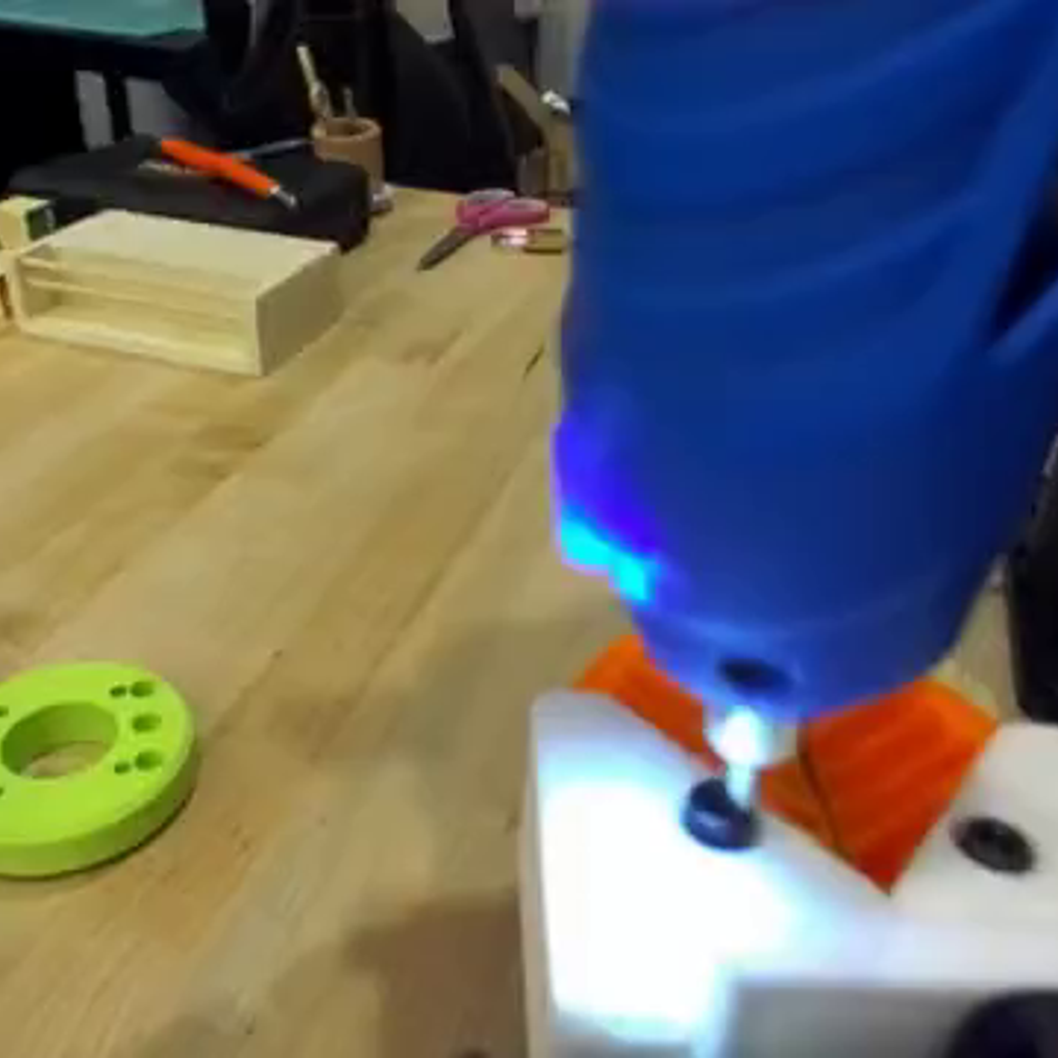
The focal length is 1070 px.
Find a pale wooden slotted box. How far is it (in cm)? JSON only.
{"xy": [201, 295], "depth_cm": 66.0}
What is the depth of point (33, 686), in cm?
38.7
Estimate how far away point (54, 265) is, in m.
0.694
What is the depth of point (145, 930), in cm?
32.6
